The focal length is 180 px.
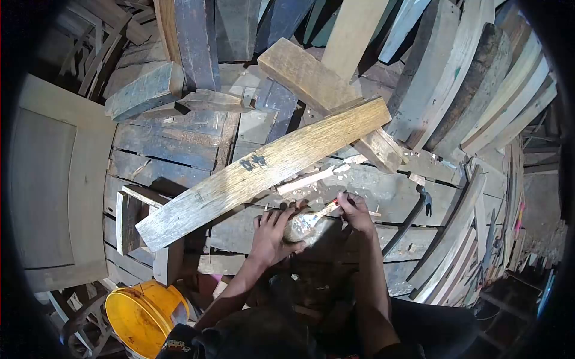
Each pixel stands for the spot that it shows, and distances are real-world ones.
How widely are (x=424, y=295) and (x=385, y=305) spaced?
1.694 ft

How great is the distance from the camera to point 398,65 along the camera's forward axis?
55.5 centimetres

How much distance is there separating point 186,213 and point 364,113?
487mm

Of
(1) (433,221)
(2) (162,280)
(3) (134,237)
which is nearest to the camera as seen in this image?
(2) (162,280)

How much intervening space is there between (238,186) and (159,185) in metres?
0.357

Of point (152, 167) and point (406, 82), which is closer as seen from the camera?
point (406, 82)

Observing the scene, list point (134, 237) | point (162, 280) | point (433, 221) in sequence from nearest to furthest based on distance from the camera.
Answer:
point (162, 280) < point (134, 237) < point (433, 221)

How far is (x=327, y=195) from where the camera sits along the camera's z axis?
21.83 inches

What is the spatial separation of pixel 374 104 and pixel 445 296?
3.481ft

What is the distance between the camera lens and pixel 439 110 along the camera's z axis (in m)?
0.389

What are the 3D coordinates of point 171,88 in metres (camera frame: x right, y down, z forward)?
(-0.332, -0.248, 0.383)

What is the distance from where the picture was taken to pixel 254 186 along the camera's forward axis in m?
0.386

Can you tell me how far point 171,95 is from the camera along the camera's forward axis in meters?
0.403

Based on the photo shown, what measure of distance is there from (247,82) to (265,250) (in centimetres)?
50.1

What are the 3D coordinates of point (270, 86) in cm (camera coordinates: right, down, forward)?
(-6.1, -26.8, 49.0)

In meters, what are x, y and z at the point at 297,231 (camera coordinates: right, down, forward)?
(0.014, 0.139, 0.466)

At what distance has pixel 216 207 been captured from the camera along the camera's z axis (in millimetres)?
370

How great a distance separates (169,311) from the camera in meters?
0.342

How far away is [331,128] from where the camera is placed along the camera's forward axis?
40.8 cm

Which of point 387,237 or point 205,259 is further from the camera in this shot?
point 387,237

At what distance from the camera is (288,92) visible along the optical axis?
479mm

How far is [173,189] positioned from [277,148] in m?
0.391

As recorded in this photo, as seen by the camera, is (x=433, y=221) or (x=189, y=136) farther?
(x=433, y=221)
